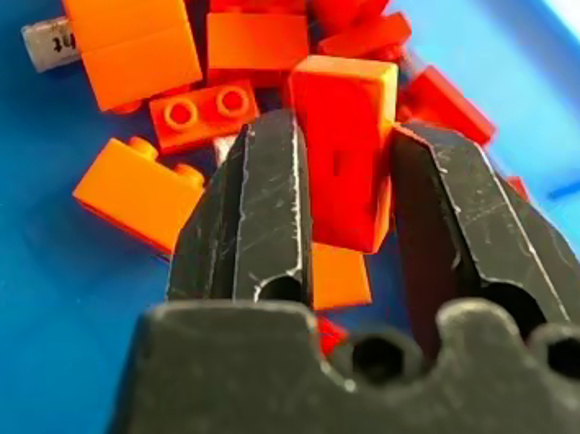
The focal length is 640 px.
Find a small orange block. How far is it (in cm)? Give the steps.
Location: (343, 149)
Opposite edges: (334, 245), (345, 57)
Span in pixels = sqrt((345 - 334)^2 + (245 - 57)^2) = 188 px
True span: about 3.4 cm
Distance = focal length * true span / span in pixels = 640 * 3.4 / 188 = 11.6 cm
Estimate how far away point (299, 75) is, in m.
0.109
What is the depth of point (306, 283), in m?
0.065
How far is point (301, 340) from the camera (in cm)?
5.6
